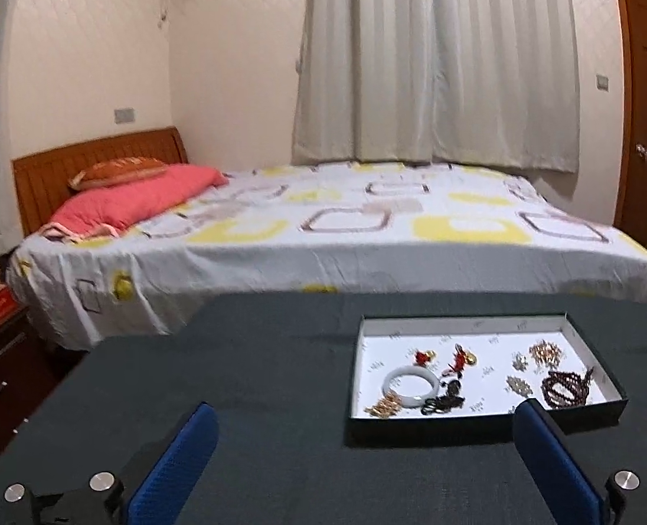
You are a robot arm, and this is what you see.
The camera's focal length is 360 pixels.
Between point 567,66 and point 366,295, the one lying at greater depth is point 567,66.
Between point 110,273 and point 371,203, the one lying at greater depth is point 371,203.
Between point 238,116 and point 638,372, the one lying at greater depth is point 238,116.
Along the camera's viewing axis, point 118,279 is 888 millimeters out.
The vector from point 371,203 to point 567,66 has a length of 1618 millimeters.
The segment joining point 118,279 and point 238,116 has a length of 1576 millimeters.
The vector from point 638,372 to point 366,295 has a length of 514 millimeters.
